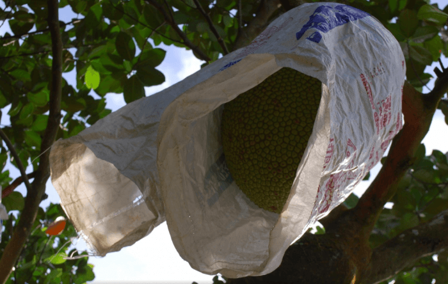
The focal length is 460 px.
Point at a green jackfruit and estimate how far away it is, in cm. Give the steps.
Pixel: (270, 135)
Edge pixels: (251, 199), (289, 68)
Apparent size = sqrt((289 - 251)**2 + (199 - 68)**2) = 136 px
True size ~ 25.0 cm
Distance = focal length * true size / apparent size = 460 * 25.0 / 136 = 84.6 cm
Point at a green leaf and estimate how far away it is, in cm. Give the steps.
Pixel: (152, 57)
Edge pixels: (134, 66), (166, 52)
Apparent size = sqrt((166 - 134)**2 + (66 - 52)**2) = 35 px
True size ~ 9.0 cm
Distance = focal length * true size / apparent size = 460 * 9.0 / 35 = 118.3 cm
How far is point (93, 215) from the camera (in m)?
0.856
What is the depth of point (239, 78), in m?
0.747
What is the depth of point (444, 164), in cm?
157.1
